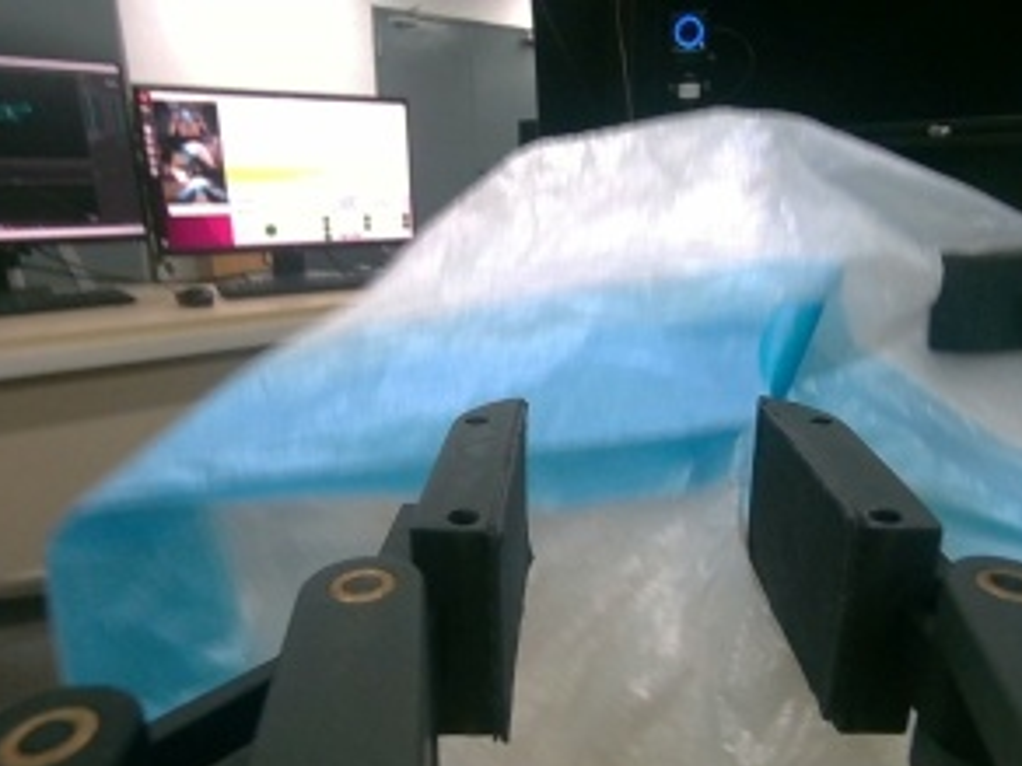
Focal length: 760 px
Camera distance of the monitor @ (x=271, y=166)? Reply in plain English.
From where the picture was taken, the monitor @ (x=271, y=166) is about 169.1 centimeters away.
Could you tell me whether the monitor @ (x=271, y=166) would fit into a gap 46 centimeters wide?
yes
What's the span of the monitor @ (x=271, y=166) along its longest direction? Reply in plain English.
Judging from the image, the monitor @ (x=271, y=166) is about 56.8 centimeters long.
